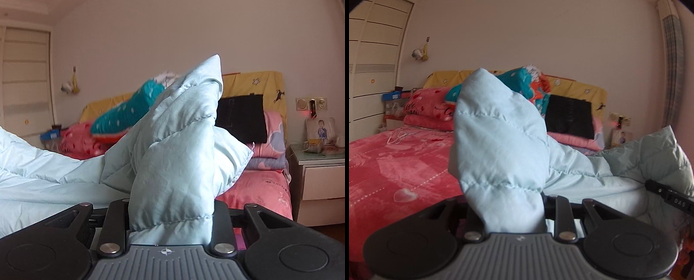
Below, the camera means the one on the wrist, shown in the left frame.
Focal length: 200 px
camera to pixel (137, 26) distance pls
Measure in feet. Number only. 5.3
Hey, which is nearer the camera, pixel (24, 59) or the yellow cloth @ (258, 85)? yellow cloth @ (258, 85)
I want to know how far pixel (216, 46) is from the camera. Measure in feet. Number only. 4.4
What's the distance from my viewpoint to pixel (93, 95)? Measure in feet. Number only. 6.5
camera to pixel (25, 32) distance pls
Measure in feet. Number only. 6.3
